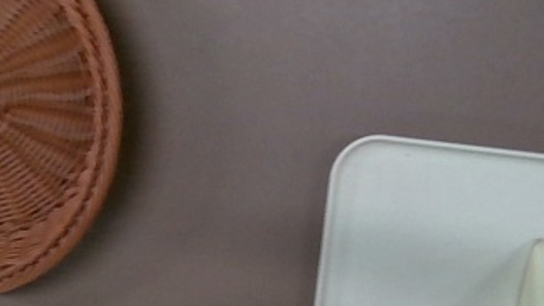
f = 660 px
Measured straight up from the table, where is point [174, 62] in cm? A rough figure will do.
roughly 0cm
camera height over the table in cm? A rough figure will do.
roughly 48cm
